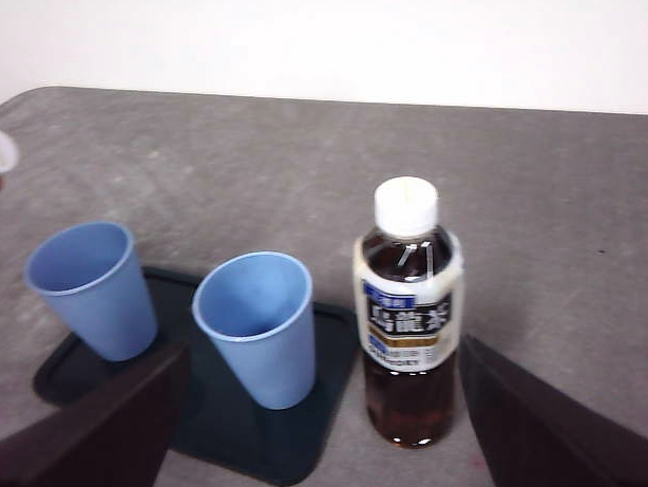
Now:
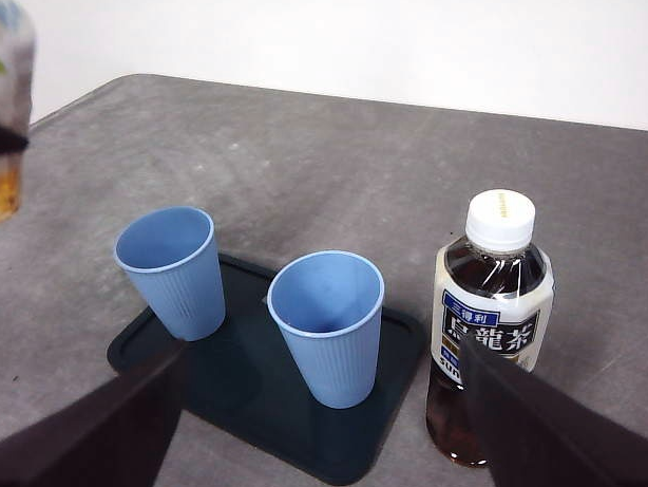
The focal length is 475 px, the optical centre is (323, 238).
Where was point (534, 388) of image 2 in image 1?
on the gripper
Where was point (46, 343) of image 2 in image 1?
out of view
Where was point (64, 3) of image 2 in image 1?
out of view
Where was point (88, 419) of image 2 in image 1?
on the gripper
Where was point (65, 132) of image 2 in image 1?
out of view
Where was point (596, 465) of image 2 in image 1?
on the gripper
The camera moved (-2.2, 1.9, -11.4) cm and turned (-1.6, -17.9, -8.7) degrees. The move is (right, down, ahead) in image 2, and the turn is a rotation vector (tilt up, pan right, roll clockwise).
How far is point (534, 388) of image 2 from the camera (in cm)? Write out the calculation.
Same point in image 1: it moves with the camera, so can't triangulate
Depth by eye ≈ 9.2 cm
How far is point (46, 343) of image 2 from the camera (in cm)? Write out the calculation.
Same point in image 1: out of view, so can't triangulate
Depth by eye ≈ 46.5 cm
